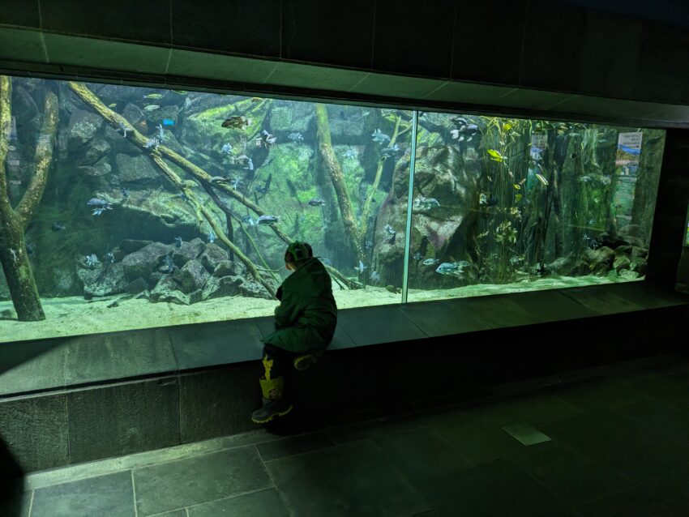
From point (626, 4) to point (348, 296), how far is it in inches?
159

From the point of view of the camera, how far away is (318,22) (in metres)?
3.54

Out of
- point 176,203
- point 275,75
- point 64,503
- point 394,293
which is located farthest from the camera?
point 394,293

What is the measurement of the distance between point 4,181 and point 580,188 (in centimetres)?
649

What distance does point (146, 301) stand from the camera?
14.3ft

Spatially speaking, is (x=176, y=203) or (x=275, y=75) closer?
(x=275, y=75)

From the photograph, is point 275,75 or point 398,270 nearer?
point 275,75

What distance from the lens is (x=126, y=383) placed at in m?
3.37

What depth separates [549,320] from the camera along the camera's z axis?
16.6ft

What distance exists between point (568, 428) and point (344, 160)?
3.37m

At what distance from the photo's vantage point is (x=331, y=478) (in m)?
3.36

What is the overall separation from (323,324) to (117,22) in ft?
8.24

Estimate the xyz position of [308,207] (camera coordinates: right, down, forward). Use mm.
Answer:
(-386, -551, 4980)

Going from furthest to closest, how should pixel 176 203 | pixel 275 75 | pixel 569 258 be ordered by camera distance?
1. pixel 569 258
2. pixel 176 203
3. pixel 275 75

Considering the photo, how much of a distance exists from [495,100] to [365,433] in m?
3.48

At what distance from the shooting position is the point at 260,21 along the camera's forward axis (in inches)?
133

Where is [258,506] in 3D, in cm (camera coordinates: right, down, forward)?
(-56, 162, 304)

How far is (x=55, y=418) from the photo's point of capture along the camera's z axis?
3.23m

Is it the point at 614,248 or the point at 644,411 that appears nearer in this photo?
the point at 644,411

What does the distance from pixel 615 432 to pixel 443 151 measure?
131 inches

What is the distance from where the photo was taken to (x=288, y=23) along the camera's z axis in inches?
136

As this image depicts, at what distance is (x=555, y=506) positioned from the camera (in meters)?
3.12

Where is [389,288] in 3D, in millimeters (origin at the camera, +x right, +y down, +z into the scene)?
(512, 337, 5293)
